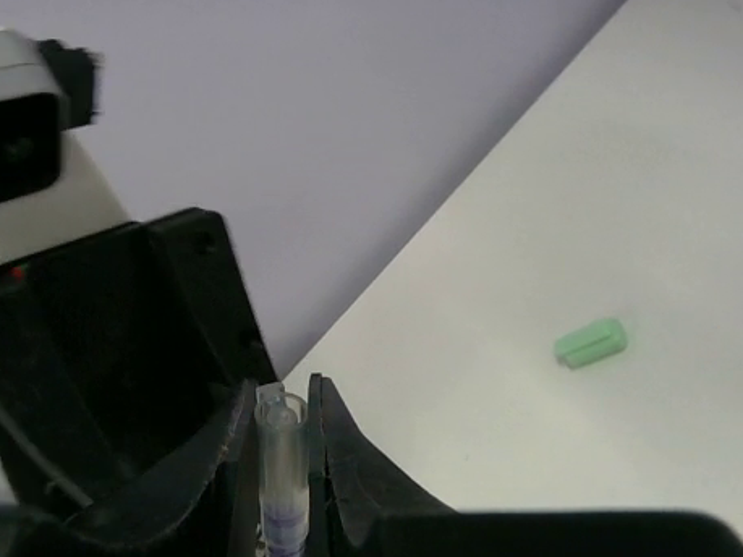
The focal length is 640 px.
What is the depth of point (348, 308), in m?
0.704
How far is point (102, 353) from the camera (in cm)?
18.5
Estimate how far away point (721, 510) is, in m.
0.335
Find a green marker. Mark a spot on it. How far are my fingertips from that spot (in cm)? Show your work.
Where the fingertips would meet: at (286, 393), depth: about 14.9 cm
Green marker: at (594, 342), depth: about 43.1 cm
Ahead = object depth - fingertip depth = 43.1 - 14.9 = 28.2 cm
Right of the fingertips: about 19.8 cm
Down from the fingertips: about 0.2 cm
Distance = sqrt(ahead^2 + right^2 + down^2) = sqrt(28.2^2 + 19.8^2 + 0.2^2) = 34.5 cm
